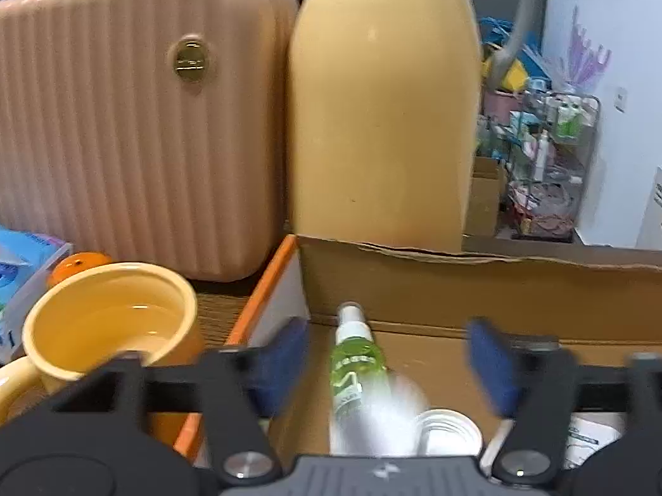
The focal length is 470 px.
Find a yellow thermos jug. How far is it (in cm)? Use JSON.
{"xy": [384, 57], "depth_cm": 27.6}
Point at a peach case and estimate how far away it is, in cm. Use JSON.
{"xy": [85, 137], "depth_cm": 28.7}
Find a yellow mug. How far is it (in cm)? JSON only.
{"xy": [103, 312], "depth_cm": 23.1}
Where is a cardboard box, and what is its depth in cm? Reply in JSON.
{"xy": [606, 312], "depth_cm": 30.6}
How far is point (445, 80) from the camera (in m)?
0.29
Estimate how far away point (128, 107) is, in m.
0.28
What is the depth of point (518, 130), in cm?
215.6
